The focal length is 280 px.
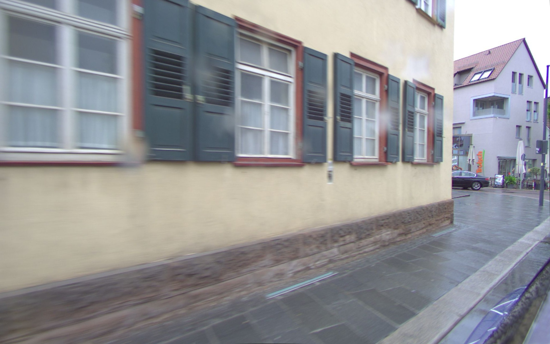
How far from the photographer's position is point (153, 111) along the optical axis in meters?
2.53

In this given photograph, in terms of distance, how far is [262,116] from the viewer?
3.54 meters

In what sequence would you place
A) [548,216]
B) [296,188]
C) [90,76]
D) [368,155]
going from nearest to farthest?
[90,76], [296,188], [368,155], [548,216]

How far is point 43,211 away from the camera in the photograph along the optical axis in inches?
81.7

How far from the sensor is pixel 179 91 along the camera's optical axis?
2.67 meters

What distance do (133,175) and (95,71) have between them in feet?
2.91

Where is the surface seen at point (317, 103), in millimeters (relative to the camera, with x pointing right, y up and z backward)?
(628, 852, -3874)

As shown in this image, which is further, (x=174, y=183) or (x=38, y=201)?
(x=174, y=183)

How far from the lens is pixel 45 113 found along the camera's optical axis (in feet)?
7.31

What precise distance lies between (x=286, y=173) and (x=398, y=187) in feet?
9.60

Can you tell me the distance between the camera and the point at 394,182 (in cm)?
535

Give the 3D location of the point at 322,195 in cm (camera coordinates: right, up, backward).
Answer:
(73, -37, -404)

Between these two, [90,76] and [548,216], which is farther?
[548,216]

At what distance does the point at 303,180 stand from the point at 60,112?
2.70 meters

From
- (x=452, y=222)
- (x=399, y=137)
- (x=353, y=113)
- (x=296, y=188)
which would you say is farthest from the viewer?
(x=452, y=222)

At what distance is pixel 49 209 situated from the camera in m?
2.10

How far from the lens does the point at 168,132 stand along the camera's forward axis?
2.62m

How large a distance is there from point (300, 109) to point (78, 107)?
2.46 m

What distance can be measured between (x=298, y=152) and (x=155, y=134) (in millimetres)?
1878

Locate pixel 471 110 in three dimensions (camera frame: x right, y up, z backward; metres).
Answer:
(23.31, 6.50, -33.05)

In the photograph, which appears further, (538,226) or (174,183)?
(538,226)

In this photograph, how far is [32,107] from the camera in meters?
2.18

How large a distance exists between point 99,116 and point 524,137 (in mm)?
43306
